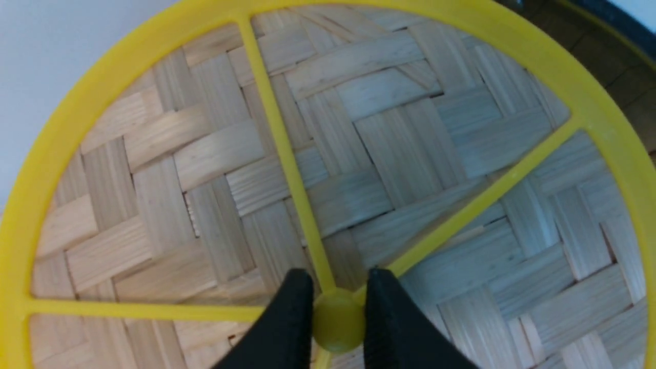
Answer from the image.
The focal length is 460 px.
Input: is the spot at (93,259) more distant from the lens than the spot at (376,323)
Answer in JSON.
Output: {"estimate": true}
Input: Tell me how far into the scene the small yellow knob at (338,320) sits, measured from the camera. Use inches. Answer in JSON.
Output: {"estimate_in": 4.2}
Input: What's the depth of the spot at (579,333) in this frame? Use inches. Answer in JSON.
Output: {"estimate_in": 4.9}
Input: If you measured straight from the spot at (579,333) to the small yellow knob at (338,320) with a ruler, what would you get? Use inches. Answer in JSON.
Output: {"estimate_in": 2.6}
